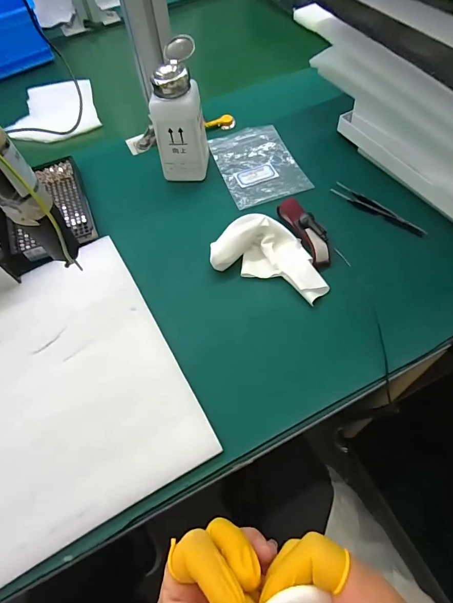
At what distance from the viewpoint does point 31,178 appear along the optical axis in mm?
253

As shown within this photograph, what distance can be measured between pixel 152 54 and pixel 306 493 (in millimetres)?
562

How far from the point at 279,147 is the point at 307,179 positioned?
69 mm

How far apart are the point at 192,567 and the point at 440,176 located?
1.371 ft

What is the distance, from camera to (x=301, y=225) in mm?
389

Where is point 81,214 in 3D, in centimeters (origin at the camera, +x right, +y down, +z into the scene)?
(-17.0, -10.2, 42.7)

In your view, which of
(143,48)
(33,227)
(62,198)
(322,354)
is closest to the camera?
(33,227)

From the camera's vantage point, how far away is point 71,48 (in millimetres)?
730

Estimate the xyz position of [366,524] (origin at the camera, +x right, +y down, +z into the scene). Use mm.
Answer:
(168, 268, 438)

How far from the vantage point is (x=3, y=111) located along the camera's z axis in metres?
0.633

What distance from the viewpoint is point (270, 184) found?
0.449m

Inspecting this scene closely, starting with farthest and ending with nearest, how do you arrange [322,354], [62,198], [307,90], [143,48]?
[307,90]
[62,198]
[143,48]
[322,354]

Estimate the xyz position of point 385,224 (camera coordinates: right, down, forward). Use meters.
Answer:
(0.174, -0.084, 0.400)

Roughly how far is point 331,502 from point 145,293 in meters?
0.339

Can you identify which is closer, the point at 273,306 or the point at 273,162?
the point at 273,306

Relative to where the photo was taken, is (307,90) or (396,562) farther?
(307,90)

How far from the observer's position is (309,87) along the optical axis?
0.626m

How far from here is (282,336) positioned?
13.87 inches

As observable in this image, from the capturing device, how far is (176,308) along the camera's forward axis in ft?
1.203

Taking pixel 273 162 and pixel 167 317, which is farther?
pixel 273 162

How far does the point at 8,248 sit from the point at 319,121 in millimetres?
435

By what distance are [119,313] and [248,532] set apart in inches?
8.71

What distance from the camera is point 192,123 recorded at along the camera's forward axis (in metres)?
0.393
